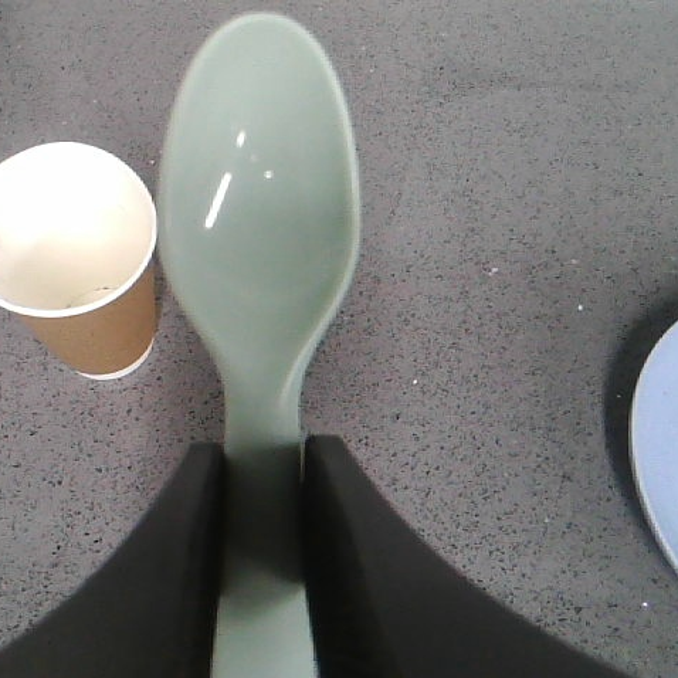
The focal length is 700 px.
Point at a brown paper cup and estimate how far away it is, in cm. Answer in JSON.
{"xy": [56, 227], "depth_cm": 36.7}
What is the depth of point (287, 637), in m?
0.11
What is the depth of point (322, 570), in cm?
9.5
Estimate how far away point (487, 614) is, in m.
0.07
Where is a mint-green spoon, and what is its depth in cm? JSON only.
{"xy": [257, 180], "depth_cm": 12.8}
